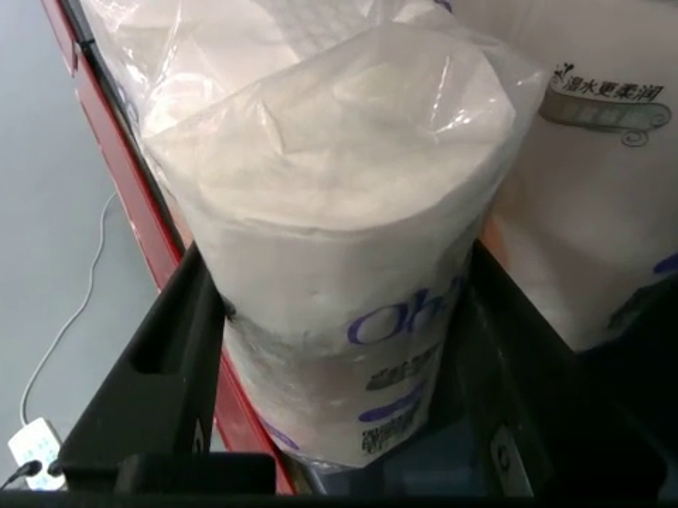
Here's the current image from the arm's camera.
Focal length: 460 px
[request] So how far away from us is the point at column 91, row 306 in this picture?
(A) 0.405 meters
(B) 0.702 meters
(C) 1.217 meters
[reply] C
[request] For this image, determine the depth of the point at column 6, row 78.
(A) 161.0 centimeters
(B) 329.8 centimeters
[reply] A
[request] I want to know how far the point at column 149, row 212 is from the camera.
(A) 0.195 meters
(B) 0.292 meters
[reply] B
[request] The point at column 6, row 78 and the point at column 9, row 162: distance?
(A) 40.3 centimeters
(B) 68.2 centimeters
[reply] A
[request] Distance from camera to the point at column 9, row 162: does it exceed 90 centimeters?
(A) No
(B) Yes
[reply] B
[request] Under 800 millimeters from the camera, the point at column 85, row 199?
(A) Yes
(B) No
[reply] B
